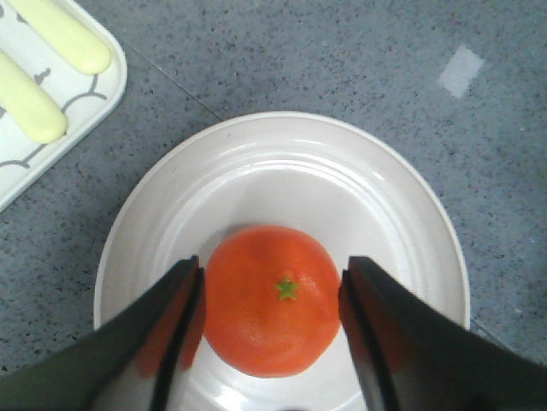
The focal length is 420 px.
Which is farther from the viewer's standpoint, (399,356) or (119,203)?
(119,203)

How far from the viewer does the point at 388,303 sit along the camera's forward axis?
8.8cm

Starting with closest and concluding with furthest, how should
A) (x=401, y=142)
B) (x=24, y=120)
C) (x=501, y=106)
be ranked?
(x=24, y=120) → (x=401, y=142) → (x=501, y=106)

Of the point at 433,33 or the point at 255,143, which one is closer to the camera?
the point at 255,143

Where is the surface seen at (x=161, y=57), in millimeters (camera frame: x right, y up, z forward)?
(-70, 80, 261)

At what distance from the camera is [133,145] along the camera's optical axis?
0.806 feet

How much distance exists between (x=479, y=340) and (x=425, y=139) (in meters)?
0.229

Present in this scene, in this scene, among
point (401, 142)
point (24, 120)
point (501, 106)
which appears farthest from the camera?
point (501, 106)

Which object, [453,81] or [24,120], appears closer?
[24,120]

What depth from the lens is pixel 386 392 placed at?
8.7 centimetres

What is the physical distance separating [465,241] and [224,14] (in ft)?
0.705

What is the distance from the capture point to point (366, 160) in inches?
10.02

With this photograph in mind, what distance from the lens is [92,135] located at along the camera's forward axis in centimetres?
24.2

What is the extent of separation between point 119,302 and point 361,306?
0.495 feet

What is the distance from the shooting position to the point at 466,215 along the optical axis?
278 millimetres

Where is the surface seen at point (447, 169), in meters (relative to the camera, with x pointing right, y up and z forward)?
(0.116, 0.012, 0.283)

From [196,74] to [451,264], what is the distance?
191 millimetres

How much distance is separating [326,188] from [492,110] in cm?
14.1

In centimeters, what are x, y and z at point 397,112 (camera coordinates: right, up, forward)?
(8.4, 5.0, 28.5)

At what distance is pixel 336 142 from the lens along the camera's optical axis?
0.251 meters

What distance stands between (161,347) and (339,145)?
0.187 meters

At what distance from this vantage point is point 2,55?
0.235m

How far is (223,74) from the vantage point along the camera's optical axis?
267mm
